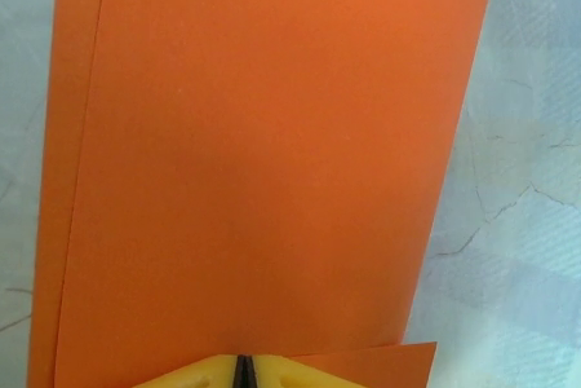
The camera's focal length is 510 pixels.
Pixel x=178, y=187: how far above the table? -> 0 millimetres
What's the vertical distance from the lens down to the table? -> 62 millimetres
